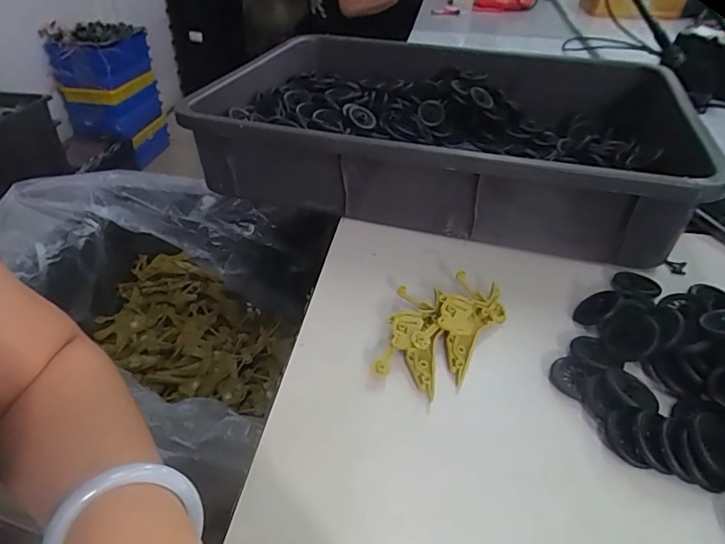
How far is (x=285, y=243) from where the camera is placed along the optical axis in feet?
2.48

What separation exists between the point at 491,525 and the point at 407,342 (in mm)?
130

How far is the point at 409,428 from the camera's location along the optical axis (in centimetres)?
32.2

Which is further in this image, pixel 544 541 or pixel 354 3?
pixel 354 3

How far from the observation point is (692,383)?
336 millimetres

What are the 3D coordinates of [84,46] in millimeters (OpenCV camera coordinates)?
(-1056, -855, 1832)

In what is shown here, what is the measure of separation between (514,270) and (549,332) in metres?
0.08

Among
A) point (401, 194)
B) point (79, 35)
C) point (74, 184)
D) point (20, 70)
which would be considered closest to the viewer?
point (401, 194)

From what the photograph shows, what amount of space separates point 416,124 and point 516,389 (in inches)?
15.70

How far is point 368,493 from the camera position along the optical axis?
28.4 cm

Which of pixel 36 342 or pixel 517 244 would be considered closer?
pixel 36 342

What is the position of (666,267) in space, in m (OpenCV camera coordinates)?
(0.276, -0.004, 0.448)

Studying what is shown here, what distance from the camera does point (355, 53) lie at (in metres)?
0.70

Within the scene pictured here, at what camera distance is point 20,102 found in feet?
4.96

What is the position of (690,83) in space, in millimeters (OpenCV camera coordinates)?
(552, -316, 831)

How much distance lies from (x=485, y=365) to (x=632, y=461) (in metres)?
0.11

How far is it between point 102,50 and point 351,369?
2.02m

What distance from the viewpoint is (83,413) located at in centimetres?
27.0

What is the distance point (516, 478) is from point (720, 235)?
1.172 feet

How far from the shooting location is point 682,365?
33.8cm

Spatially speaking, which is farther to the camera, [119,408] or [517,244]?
[517,244]

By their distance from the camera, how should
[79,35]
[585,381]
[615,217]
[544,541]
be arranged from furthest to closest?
[79,35] → [615,217] → [585,381] → [544,541]

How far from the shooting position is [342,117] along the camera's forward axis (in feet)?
1.92
